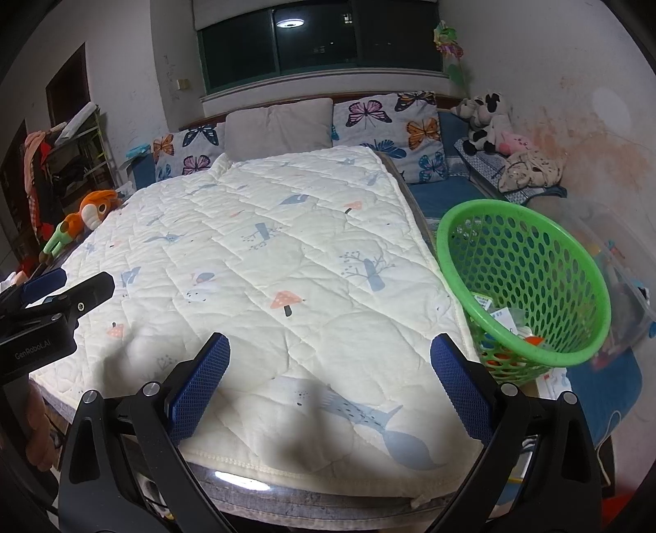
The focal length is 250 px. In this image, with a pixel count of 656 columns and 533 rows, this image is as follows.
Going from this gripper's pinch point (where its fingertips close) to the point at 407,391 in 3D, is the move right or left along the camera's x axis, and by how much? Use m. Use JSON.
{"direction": "right", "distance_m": 0.051}

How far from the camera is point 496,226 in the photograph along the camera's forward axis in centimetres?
33.4

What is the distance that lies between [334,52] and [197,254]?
6.857 feet

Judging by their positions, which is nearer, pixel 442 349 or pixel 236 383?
pixel 442 349

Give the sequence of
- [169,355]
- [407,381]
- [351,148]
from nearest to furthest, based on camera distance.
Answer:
[407,381], [169,355], [351,148]

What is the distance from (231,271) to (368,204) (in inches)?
8.15

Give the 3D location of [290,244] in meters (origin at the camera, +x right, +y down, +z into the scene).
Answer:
(-0.046, -0.023, 0.296)

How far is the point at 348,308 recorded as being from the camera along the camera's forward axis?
0.703 feet

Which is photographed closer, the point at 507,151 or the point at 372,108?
the point at 507,151

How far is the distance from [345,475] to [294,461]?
0.107ft

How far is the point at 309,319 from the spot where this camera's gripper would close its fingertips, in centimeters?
8.1

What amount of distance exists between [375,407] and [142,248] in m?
0.419

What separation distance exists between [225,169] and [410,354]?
621 millimetres

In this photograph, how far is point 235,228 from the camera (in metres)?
0.344

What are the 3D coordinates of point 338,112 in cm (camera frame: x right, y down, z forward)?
(4.2, -74.2, 107.3)

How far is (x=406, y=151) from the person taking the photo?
1094 millimetres

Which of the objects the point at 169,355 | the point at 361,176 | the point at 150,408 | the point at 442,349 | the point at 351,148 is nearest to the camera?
the point at 150,408

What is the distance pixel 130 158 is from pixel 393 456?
209.8 cm

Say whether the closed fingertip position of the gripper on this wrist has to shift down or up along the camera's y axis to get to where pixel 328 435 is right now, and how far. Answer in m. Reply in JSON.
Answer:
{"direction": "down", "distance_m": 0.072}

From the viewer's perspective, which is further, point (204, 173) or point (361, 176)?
point (204, 173)

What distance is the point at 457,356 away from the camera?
0.085 metres

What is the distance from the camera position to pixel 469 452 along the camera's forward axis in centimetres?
10.7

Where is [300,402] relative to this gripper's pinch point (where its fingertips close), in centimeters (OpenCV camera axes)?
(-2.1, 5.7, 2.3)

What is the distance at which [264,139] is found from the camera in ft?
3.679

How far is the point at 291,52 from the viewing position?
1.511m

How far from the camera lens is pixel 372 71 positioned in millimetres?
1516

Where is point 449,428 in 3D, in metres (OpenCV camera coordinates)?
(0.076, 0.104, 0.123)
